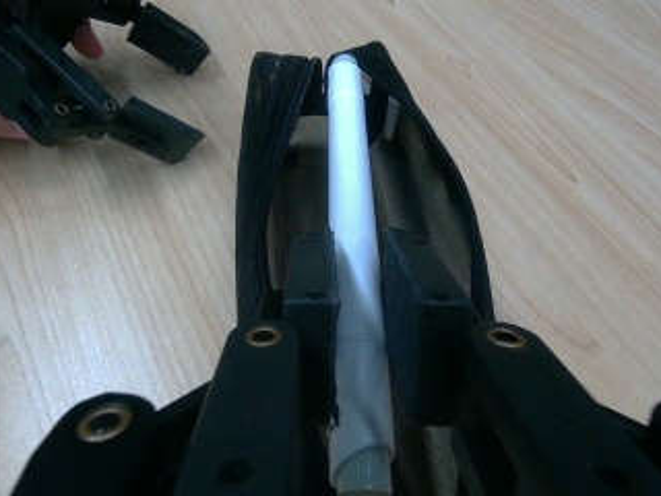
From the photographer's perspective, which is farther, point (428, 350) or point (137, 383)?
point (137, 383)

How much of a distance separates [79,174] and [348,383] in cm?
19.8

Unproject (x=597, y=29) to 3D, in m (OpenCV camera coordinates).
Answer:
(0.185, -0.152, 0.317)

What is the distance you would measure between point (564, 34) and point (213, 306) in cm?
29.7

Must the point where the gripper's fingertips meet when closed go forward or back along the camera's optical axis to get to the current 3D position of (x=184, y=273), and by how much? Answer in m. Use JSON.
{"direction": "forward", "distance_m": 0.090}

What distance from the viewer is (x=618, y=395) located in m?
0.189

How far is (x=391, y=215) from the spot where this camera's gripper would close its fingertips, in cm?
11.7

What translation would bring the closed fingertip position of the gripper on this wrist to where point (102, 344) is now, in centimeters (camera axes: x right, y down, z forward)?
(-10.0, 3.4, 7.1)

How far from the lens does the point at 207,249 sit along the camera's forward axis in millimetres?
210

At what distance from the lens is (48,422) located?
167 mm

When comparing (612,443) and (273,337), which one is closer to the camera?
(612,443)

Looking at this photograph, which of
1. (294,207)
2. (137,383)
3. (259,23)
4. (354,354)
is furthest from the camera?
(259,23)

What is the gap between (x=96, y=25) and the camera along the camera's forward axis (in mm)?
286

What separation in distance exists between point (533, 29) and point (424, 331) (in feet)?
1.028

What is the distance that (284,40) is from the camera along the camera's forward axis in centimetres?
29.0

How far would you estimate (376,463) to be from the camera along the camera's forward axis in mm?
89

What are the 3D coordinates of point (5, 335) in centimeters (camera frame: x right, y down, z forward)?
(-13.7, 3.7, 18.2)

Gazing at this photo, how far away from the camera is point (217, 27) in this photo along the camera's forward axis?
0.293 meters

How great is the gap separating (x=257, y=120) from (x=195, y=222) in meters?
0.071

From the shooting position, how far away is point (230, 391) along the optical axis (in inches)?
2.36

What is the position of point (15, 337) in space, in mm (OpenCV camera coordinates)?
(-132, 38, 182)

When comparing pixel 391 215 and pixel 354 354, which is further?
pixel 391 215

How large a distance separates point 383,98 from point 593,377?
14.9 cm

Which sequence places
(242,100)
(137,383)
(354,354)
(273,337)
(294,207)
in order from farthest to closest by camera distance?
(242,100) > (294,207) > (137,383) > (354,354) > (273,337)

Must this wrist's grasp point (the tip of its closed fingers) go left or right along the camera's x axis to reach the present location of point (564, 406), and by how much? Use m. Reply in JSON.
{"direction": "right", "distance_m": 0.025}

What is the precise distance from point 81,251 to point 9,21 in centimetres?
9.8

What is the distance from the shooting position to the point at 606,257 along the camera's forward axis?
0.223 m
